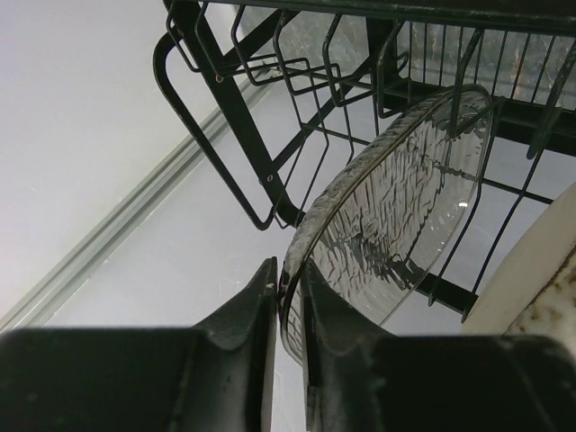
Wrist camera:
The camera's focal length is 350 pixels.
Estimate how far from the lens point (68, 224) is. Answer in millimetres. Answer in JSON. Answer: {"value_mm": 466}
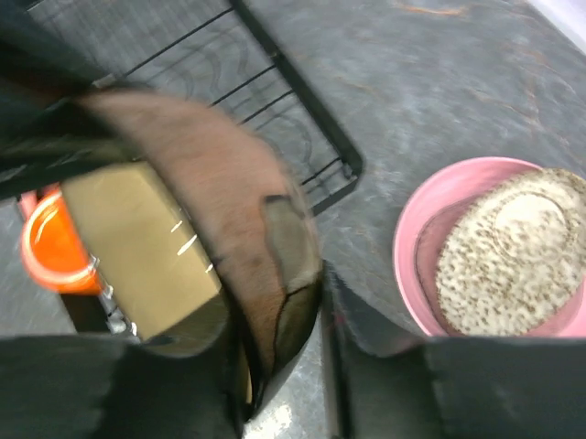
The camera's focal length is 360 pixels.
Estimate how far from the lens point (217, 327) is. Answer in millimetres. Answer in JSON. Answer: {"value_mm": 81}
